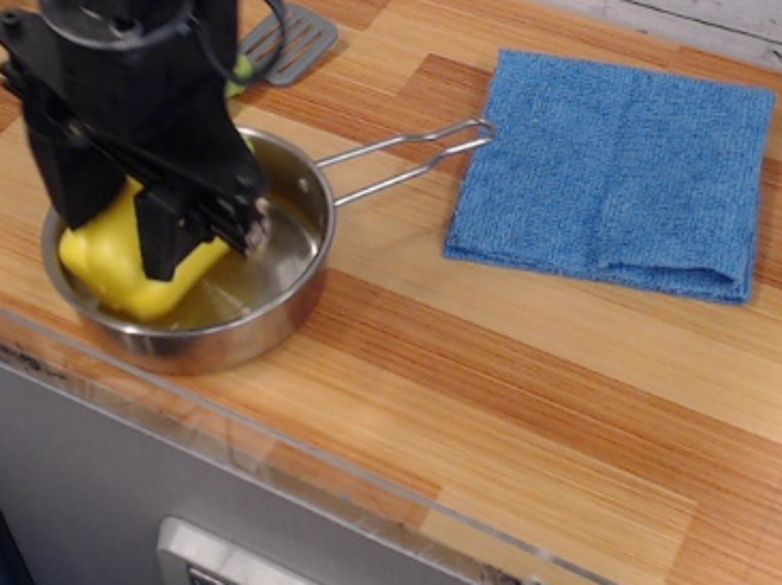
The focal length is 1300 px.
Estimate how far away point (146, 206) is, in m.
0.374
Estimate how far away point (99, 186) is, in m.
0.424
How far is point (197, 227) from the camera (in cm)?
38.4
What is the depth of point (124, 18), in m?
0.327
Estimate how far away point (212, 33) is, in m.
0.365
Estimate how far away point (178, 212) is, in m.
0.370
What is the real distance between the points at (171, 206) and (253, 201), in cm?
2.8
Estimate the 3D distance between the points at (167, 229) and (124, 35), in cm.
6.9
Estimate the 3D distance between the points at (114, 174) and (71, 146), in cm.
3.5
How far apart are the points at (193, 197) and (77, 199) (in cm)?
6.3
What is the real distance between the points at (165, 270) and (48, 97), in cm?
6.3
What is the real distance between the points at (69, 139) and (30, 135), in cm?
1.4
